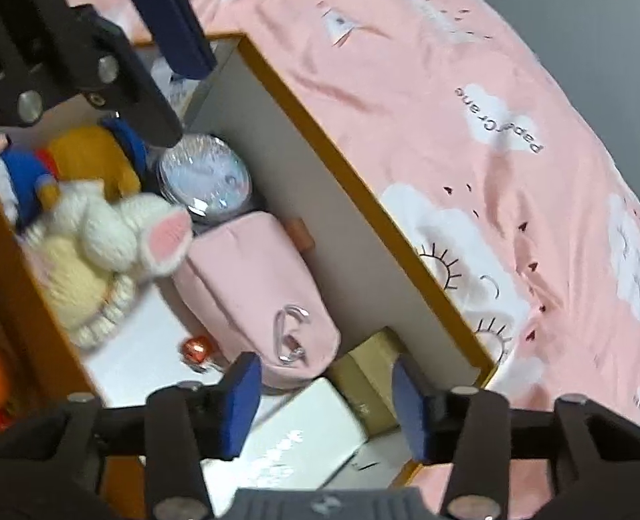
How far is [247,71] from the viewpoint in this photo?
319 millimetres

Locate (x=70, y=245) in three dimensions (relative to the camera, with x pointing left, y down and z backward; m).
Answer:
(0.126, -0.007, -0.231)

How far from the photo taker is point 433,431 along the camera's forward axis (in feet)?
0.302

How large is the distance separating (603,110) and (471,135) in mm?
1296

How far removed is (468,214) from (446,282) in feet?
0.271

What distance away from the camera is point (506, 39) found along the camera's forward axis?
980 millimetres

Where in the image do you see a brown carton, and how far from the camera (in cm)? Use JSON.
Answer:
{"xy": [370, 359], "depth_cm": 30.7}

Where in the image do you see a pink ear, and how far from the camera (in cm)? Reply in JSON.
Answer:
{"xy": [168, 238], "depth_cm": 27.9}

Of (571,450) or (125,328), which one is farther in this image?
(125,328)

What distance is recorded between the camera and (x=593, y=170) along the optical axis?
713mm

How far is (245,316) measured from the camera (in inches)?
11.66

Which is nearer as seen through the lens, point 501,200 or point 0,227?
point 0,227

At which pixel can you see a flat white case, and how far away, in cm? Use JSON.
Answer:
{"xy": [297, 438], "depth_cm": 28.7}

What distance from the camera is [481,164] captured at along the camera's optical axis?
2.042 ft

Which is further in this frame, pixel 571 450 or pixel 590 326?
pixel 590 326

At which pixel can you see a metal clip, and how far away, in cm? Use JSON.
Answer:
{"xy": [281, 341], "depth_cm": 30.0}

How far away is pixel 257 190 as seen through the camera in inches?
13.84

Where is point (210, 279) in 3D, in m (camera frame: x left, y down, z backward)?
(0.065, 0.012, -0.294)

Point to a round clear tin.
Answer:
(204, 177)

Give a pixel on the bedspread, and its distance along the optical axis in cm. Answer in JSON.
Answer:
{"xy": [538, 211], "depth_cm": 56.7}

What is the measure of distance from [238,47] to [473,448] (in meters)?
0.310

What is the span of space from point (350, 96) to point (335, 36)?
112 mm

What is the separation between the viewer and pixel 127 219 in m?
0.258
